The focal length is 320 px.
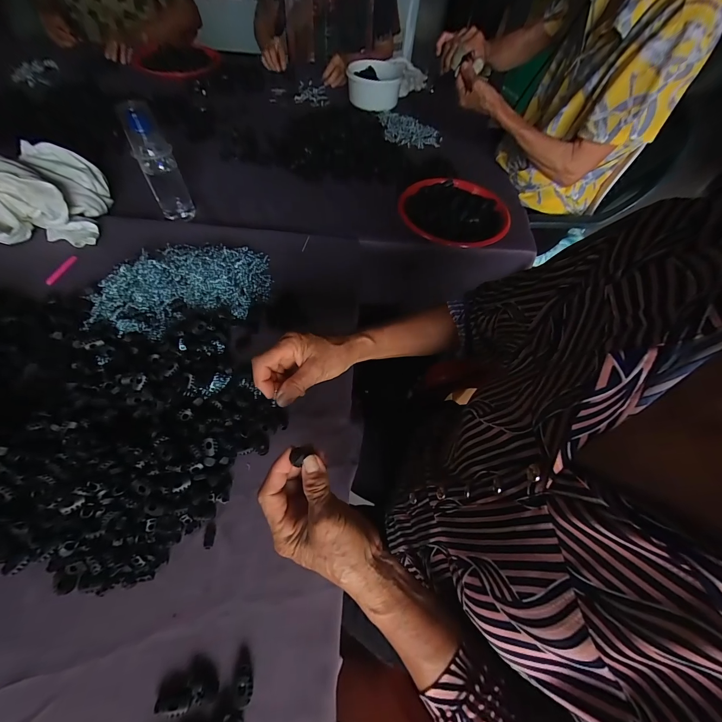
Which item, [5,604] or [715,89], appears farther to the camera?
[715,89]

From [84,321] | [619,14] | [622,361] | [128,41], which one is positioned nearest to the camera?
[622,361]

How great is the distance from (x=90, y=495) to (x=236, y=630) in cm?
19.6

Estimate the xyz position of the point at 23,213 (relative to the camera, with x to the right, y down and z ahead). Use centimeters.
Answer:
(-57.3, -25.1, 54.5)

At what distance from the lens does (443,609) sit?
27.3 cm

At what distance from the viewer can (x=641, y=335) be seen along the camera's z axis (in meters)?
0.182

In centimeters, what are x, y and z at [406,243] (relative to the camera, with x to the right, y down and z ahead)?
(9.1, -23.6, 64.5)

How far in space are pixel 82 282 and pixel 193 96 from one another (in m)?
0.731

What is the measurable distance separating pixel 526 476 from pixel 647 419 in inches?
3.16

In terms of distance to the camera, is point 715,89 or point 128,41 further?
point 128,41

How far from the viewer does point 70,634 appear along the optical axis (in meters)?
0.297

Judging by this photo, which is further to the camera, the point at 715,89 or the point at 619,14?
the point at 715,89

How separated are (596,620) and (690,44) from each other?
2.712 feet

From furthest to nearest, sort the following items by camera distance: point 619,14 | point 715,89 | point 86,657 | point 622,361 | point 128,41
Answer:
1. point 128,41
2. point 715,89
3. point 619,14
4. point 86,657
5. point 622,361

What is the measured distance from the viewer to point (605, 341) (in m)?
0.218

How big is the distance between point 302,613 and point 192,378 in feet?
0.945

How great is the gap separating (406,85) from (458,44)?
0.415 metres

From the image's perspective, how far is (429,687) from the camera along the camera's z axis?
24.0 centimetres

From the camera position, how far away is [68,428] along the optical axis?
1.185ft

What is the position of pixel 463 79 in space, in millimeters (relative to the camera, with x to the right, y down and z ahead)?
(218, -596, 680)

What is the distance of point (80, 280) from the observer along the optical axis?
54.2 cm

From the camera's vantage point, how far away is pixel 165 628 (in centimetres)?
30.4

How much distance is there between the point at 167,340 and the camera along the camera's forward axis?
427 mm
